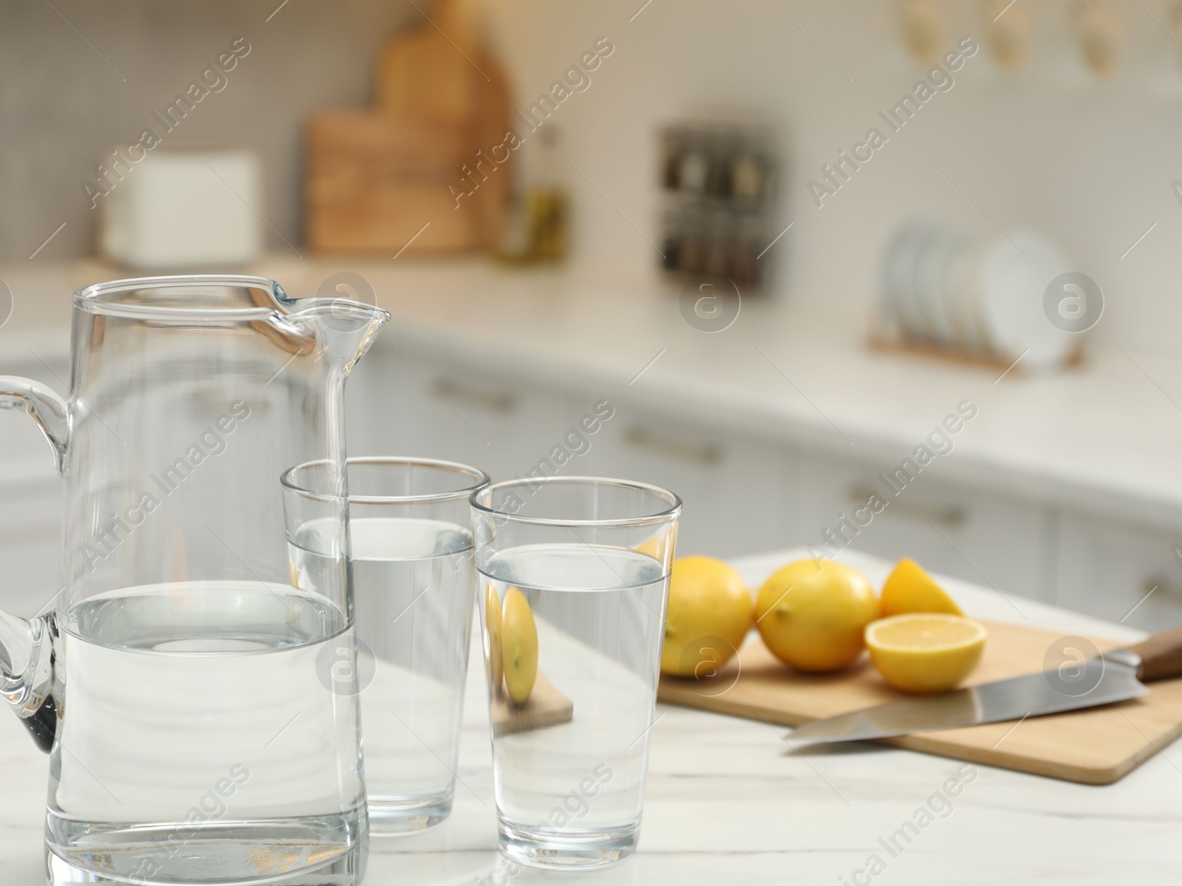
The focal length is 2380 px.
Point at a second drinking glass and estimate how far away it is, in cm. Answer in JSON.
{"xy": [571, 657], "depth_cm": 98.2}
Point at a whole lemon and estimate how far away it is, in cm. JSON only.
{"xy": [816, 613], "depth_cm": 124.1}
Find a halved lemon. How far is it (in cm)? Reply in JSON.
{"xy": [926, 650], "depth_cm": 120.4}
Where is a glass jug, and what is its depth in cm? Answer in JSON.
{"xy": [176, 603], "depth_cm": 95.9}
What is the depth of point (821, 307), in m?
2.77
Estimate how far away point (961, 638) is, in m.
1.21
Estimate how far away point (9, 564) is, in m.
2.44
